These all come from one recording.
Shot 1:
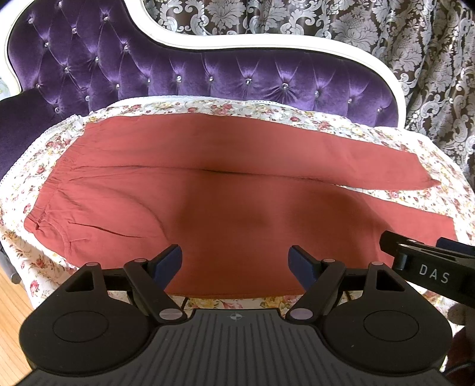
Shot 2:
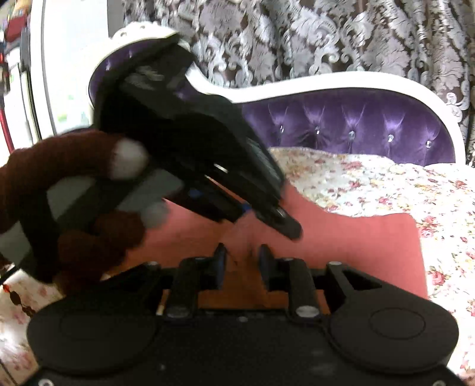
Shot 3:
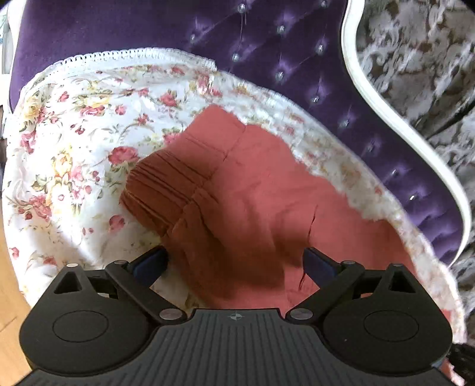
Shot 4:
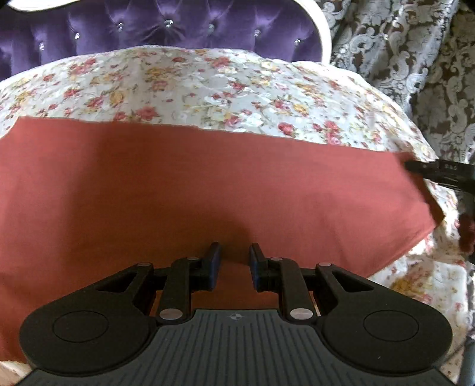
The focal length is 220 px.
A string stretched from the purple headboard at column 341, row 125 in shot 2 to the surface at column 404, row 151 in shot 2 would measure 17.1cm.
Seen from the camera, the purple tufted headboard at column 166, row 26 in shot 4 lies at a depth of 32.2cm.
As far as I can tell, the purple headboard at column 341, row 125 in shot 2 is 48.5cm from the camera.
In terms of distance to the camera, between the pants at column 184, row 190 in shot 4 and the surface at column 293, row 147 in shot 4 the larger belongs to the surface at column 293, row 147 in shot 4.
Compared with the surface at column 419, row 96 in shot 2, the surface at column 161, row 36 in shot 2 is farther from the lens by 28.5cm.
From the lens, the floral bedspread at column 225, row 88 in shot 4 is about 29.0cm away.
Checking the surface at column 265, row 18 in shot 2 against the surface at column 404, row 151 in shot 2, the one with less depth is the surface at column 404, row 151 in shot 2.
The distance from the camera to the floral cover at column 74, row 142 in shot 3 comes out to 14.9cm.
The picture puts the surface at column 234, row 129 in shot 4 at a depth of 24.2cm.
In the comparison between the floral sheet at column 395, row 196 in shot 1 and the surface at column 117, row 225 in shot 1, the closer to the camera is the surface at column 117, row 225 in shot 1.
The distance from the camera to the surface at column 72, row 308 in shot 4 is 5.1cm.
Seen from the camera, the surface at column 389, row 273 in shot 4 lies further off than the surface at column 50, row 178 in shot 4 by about 4.1cm.
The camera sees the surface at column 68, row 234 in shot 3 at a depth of 12.5cm.
